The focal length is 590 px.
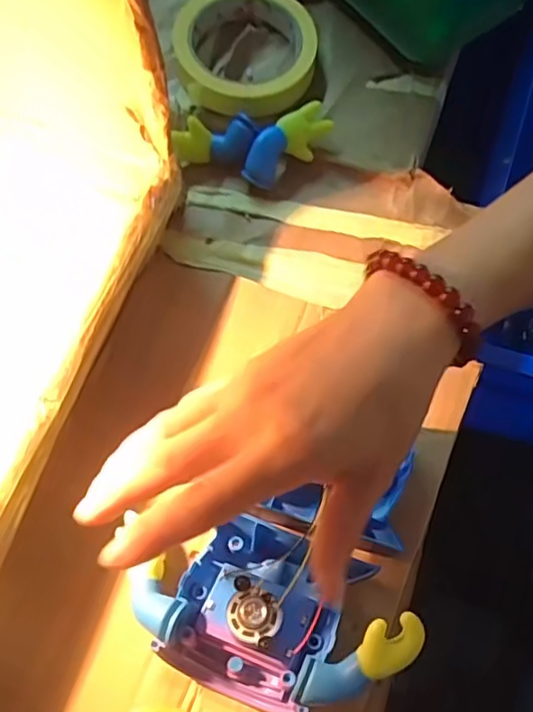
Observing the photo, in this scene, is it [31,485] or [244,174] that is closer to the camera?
[31,485]

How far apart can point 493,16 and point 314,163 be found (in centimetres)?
17.7

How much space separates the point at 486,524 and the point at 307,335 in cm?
36.8

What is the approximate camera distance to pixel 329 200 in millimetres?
446

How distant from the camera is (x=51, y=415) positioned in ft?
0.961

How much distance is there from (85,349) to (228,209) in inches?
6.96

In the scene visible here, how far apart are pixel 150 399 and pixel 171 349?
0.108 ft

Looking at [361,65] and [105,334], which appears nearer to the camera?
[105,334]

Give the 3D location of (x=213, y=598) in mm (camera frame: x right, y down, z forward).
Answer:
(-27, 124, 280)

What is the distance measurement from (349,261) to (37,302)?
267mm

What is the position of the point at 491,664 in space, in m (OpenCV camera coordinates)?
(0.205, 0.279, 0.477)

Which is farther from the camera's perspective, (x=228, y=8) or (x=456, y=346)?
(x=228, y=8)

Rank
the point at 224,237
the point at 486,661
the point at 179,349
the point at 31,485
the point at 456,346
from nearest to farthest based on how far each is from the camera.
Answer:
the point at 456,346
the point at 31,485
the point at 179,349
the point at 224,237
the point at 486,661

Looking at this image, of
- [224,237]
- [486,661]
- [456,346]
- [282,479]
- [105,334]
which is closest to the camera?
[282,479]

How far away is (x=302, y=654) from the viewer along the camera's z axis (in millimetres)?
263

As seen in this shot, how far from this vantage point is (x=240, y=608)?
0.872ft

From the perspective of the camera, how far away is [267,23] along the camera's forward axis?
51.9 centimetres

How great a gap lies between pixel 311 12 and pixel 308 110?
0.112 metres

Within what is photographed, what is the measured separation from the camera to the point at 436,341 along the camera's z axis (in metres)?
0.225

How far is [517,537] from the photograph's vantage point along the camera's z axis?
19.70 inches

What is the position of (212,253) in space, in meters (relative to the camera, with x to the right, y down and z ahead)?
(-0.036, -0.064, 0.427)

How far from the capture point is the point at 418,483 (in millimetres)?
331

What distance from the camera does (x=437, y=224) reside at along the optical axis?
1.395 feet
